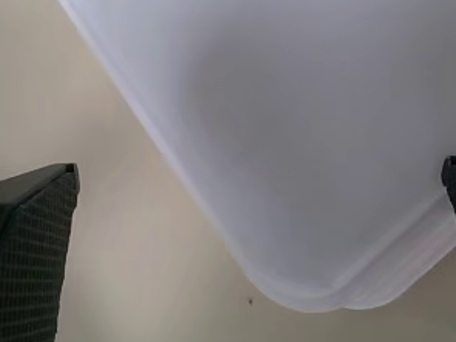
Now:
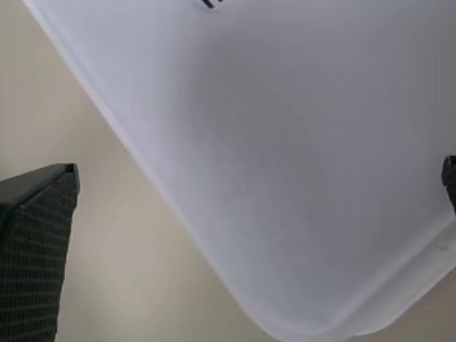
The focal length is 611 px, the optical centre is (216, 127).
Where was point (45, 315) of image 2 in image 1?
on the gripper
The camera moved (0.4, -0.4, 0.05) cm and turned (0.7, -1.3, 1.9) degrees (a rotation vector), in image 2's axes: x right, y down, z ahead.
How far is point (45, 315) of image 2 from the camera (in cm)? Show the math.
Same point in image 1: it moves with the camera, so can't triangulate
Depth ≈ 8.4 cm
